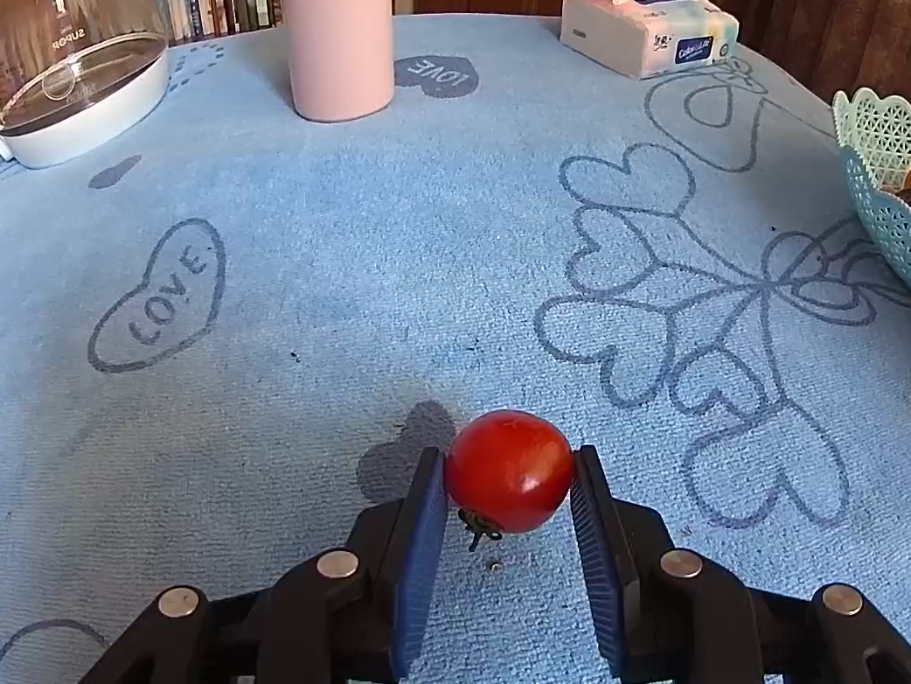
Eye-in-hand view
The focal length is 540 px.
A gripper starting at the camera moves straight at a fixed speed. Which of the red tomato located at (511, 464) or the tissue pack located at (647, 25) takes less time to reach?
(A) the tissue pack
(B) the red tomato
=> (B) the red tomato
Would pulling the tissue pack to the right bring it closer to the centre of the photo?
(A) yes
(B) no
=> (B) no
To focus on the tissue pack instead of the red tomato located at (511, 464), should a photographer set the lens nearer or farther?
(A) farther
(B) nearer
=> (A) farther
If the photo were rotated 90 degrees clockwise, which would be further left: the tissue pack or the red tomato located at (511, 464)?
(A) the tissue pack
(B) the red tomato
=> (B) the red tomato
